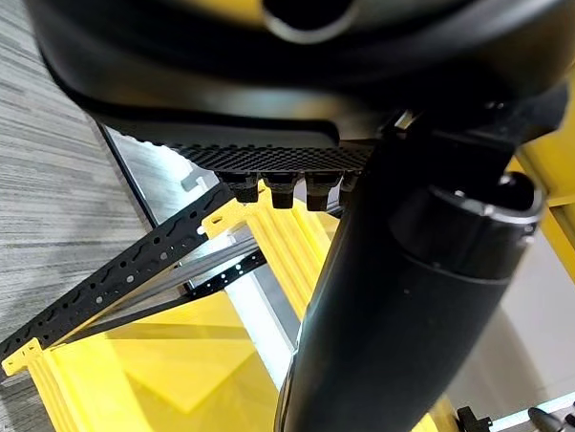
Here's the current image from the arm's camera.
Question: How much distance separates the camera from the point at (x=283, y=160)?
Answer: I'd estimate 3.0 inches.

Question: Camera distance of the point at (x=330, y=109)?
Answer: Around 1.9 inches.

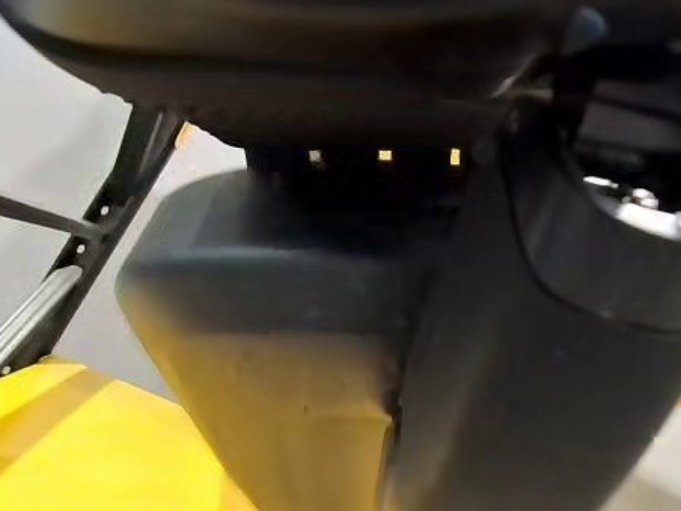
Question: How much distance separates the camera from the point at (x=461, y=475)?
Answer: I'd estimate 2.8 inches.

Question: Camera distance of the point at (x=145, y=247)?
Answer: Around 3.0 inches.

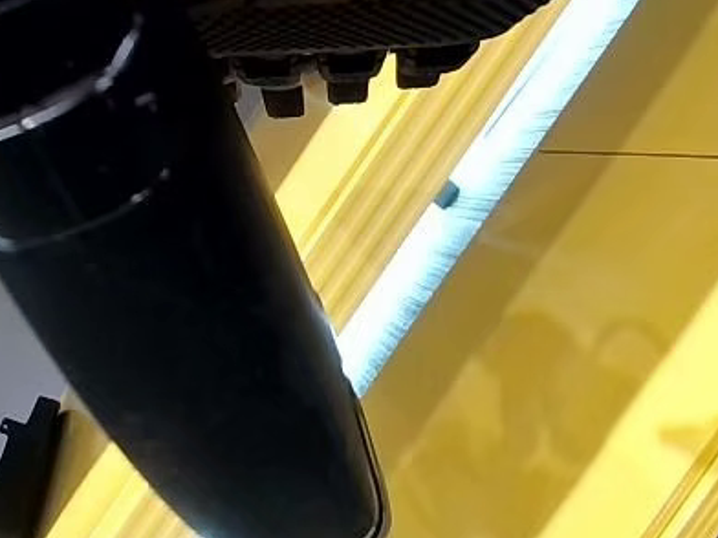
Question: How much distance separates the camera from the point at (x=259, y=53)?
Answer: I'd estimate 3.0 inches.

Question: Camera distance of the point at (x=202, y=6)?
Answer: Around 2.2 inches.

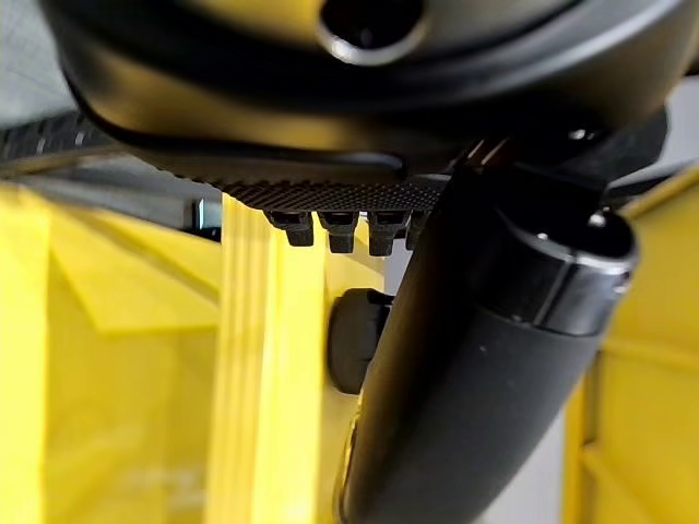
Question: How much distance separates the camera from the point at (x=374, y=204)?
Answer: I'd estimate 3.1 inches.

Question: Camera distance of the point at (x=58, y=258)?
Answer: Around 16.6 inches.

